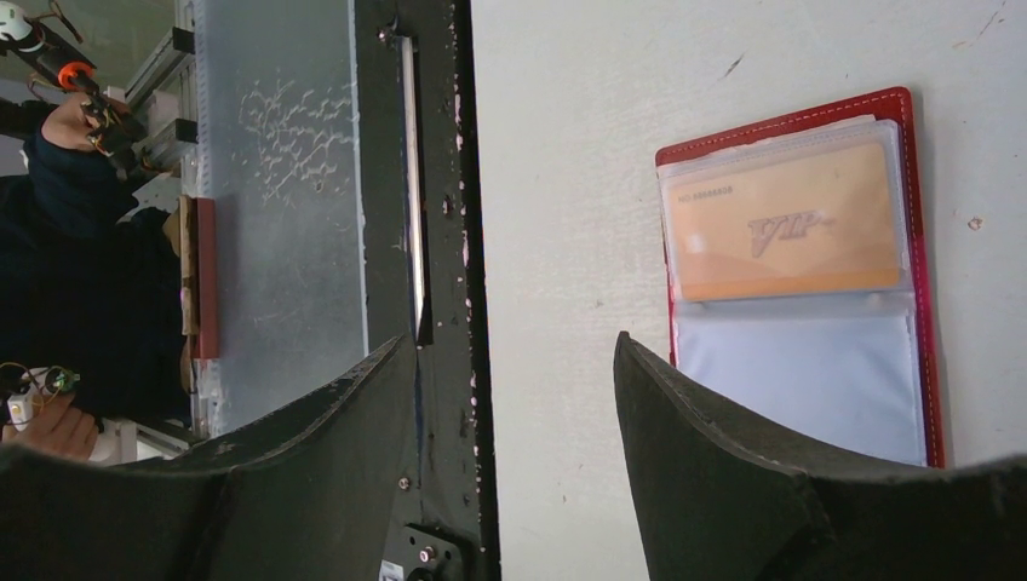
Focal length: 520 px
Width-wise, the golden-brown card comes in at 2.1 inches.
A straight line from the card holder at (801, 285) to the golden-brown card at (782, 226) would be 1.0 inches long.
